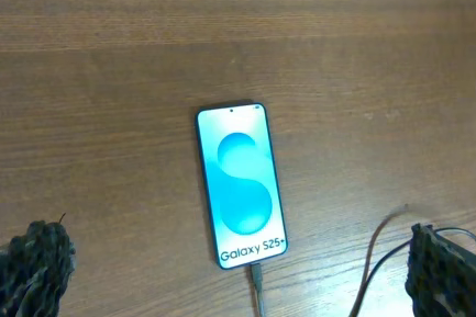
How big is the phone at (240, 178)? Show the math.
True span ≈ 15.7 cm
Edge pixels: (229, 106), (253, 261)
Apparent span = √((253 − 229)² + (261 − 106)²) = 157 px
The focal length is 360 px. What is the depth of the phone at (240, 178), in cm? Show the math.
Depth = focal length × true span ÷ apparent span = 360 × 15.7 ÷ 157 = 36.0 cm
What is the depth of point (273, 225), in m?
0.365
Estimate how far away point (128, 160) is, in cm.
33.3
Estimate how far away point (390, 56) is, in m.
0.466
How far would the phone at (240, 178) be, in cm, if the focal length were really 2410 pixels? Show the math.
Depth = focal length × true span ÷ apparent span = 2410 × 15.7 ÷ 157 = 241.0 cm
